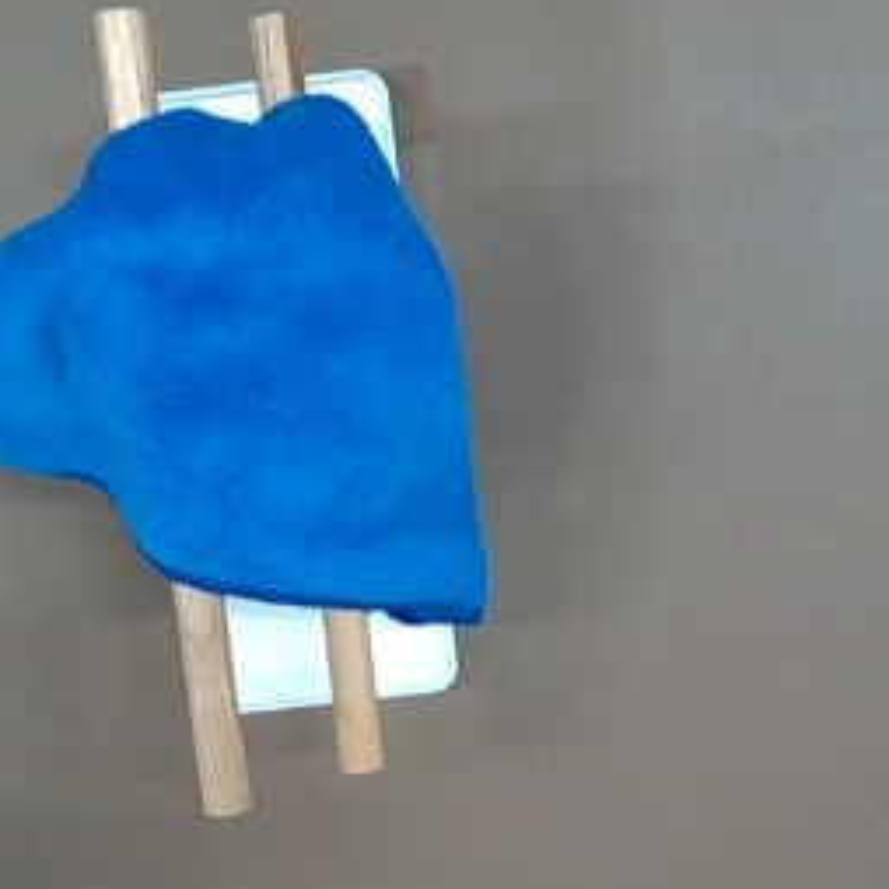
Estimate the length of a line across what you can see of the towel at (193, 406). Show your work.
Actual span ≈ 13.5 cm
Edges: (160, 115), (215, 588)
Span in pixels = √((215 − 160)² + (588 − 115)²) = 476 px
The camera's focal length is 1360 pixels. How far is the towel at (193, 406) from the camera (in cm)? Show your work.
Depth = focal length × actual span ÷ span in pixels = 1360 × 13.5 ÷ 476 = 38.6 cm
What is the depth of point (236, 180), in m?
0.375
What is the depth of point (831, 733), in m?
0.548
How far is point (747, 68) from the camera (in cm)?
51.1
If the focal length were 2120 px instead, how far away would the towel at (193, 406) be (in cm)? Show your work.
Depth = focal length × actual span ÷ span in pixels = 2120 × 13.5 ÷ 476 = 60.1 cm
